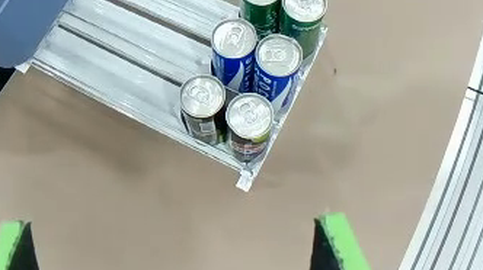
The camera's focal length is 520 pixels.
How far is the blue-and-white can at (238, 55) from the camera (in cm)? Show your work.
Actual size: about 4.5 cm
Endpoints: (213, 55), (253, 55)
Apparent size = 253 - 213 = 40 px
Distance = focal length * actual size / apparent size = 520 * 4.5 / 40 = 58.5 cm
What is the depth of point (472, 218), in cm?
71.0
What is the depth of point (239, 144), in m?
0.585
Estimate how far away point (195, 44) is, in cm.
73.2
